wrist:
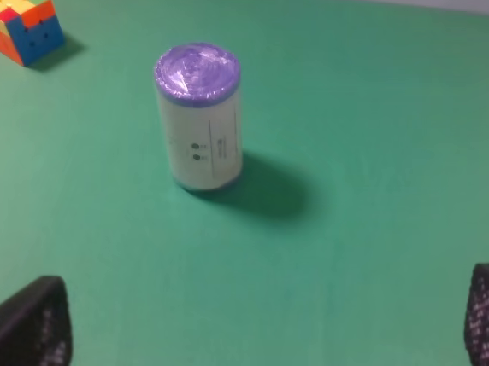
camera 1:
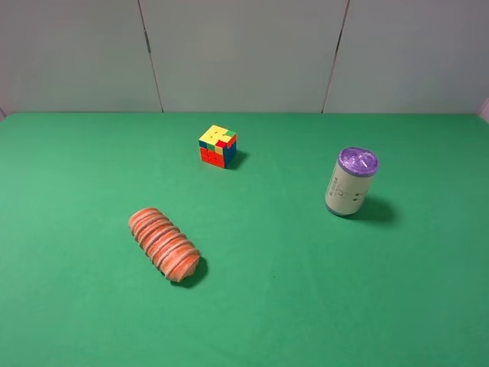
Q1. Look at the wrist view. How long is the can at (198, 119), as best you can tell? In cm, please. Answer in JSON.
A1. {"value_cm": 12.1}

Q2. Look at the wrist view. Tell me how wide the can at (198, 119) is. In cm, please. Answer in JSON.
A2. {"value_cm": 5.9}

